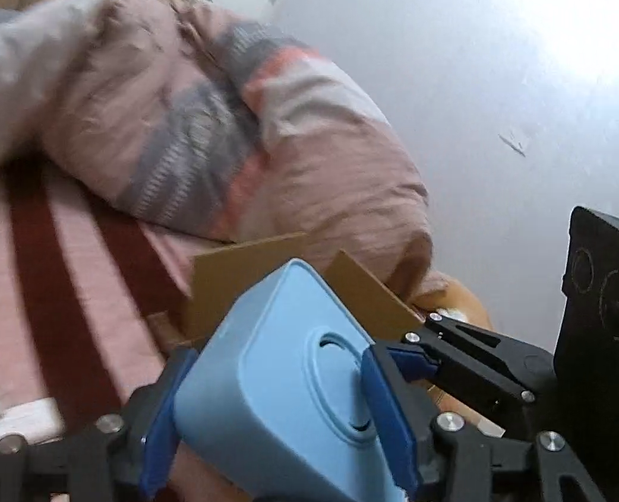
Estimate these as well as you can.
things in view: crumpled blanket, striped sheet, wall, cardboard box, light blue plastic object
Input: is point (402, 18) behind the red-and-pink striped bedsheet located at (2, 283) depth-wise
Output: Yes.
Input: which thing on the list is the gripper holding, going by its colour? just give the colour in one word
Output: blue
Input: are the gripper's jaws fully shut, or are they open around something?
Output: they're open around something, gripping it between the two fingers.
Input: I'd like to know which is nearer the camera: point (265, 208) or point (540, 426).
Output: Point (540, 426).
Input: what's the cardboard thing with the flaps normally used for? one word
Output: packaging
